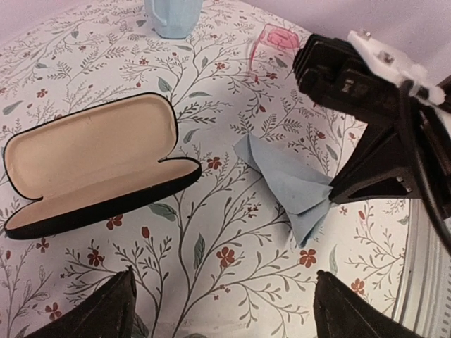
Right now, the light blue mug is 337 mm from the gripper tips.
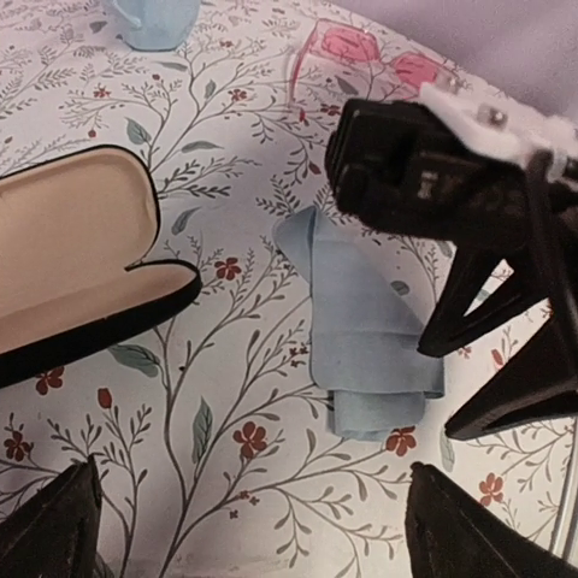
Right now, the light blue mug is 336 mm from the gripper tips.
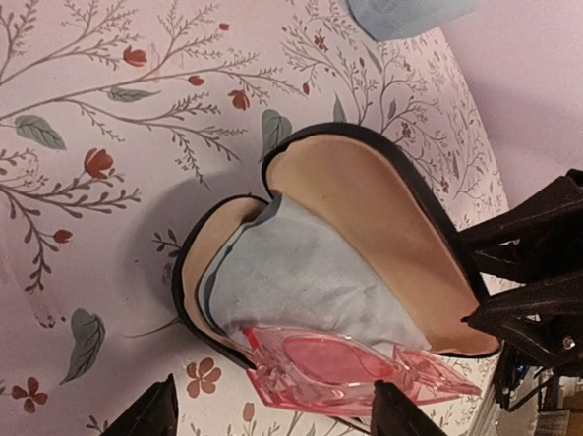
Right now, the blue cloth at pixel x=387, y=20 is 277 mm from the gripper tips.
